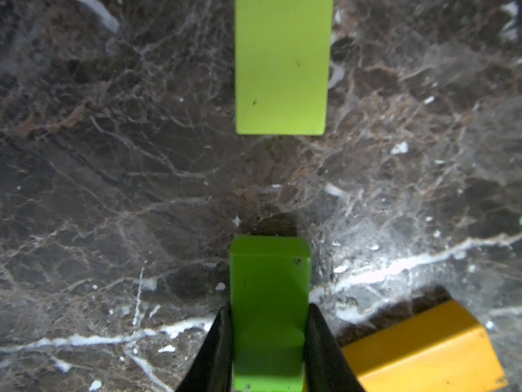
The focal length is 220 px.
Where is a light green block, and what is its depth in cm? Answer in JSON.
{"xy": [283, 30], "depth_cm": 6.7}
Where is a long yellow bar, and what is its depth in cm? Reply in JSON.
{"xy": [433, 353], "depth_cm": 8.5}
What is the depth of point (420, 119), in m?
0.083
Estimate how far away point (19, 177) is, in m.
0.098
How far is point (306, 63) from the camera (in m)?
0.069
